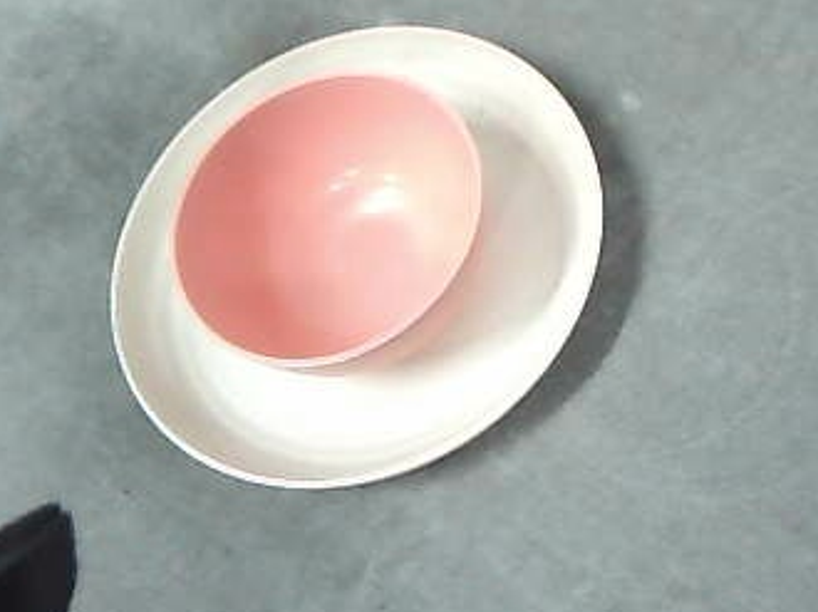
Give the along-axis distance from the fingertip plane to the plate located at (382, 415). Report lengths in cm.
26.6
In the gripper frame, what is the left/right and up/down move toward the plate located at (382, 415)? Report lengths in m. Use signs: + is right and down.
(-0.038, 0.131)
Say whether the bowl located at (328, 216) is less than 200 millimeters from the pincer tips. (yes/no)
No
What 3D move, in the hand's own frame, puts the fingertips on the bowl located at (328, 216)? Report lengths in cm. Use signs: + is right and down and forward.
(-6.4, 7.4, 33.2)
